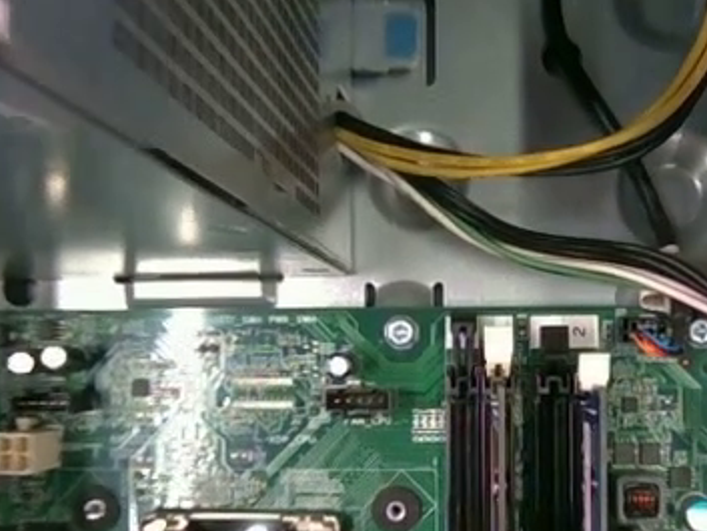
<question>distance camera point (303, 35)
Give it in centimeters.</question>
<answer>Roughly 15.9 cm.</answer>
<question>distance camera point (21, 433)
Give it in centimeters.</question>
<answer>Roughly 19.6 cm.</answer>
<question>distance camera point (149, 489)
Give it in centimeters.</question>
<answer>Roughly 19.8 cm.</answer>
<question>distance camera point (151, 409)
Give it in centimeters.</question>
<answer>Roughly 20.1 cm.</answer>
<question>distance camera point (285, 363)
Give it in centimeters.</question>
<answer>Roughly 19.7 cm.</answer>
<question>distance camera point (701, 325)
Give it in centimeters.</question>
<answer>Roughly 18.1 cm.</answer>
